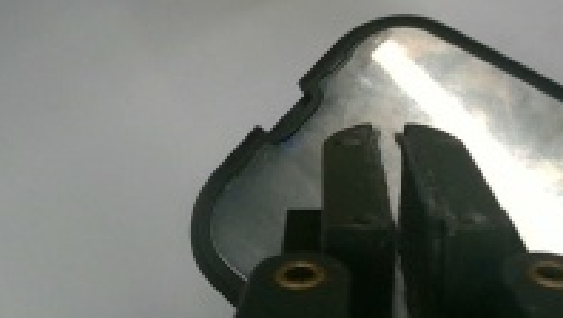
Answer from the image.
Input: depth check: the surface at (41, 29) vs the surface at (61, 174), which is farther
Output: Measured from the camera, the farther of the surface at (41, 29) and the surface at (61, 174) is the surface at (41, 29).
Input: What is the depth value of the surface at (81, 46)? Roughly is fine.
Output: The surface at (81, 46) is at a depth of 29 centimetres.
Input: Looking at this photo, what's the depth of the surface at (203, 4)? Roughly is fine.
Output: From the viewpoint of this photo, the surface at (203, 4) is 28 centimetres away.
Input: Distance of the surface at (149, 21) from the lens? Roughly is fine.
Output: The depth of the surface at (149, 21) is 29 centimetres.
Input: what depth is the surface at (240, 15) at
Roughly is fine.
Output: From the lens, the surface at (240, 15) is about 27 centimetres away.
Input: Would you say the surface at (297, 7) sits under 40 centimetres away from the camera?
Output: yes
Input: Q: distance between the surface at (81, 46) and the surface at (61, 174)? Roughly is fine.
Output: The real-world distance between the surface at (81, 46) and the surface at (61, 174) is approximately 7 centimetres.
